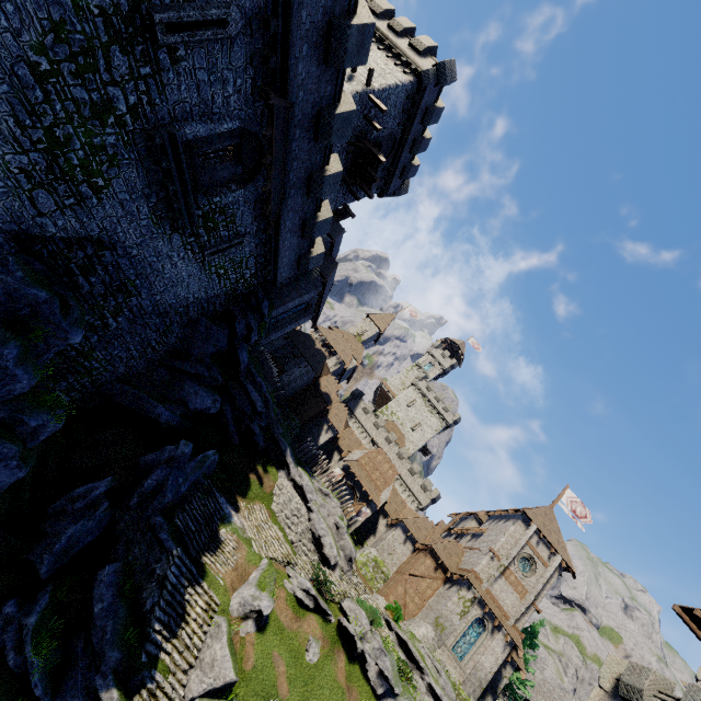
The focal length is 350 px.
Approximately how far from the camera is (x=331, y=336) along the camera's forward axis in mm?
46812

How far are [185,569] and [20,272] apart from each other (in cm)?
1382

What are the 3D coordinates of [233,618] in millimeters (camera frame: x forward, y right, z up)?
(17391, -5788, -13288)

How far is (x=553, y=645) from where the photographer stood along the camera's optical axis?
240 feet

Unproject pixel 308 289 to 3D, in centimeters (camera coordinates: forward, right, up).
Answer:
(2777, -334, 482)

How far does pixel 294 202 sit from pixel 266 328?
12.6 meters

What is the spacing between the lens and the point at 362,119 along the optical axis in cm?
2494

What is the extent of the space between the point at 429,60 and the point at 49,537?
36.4 m

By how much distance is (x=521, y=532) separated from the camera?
34.8 meters

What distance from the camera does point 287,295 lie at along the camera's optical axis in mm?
26625

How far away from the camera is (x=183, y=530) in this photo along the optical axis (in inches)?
701

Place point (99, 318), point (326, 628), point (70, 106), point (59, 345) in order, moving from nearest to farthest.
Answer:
point (70, 106) → point (59, 345) → point (99, 318) → point (326, 628)

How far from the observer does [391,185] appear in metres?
33.2

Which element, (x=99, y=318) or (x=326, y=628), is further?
(x=326, y=628)

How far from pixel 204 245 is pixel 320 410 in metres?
24.8

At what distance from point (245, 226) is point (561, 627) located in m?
107

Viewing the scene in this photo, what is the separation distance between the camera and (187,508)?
61.5ft

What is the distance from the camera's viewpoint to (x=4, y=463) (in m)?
12.1

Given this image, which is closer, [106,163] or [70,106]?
[70,106]

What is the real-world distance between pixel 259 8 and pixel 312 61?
2473mm

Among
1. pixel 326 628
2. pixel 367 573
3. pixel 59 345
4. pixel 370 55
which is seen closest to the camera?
pixel 59 345

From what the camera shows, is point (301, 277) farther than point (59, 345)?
Yes

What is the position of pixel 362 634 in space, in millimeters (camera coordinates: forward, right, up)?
(21203, 696, -17194)
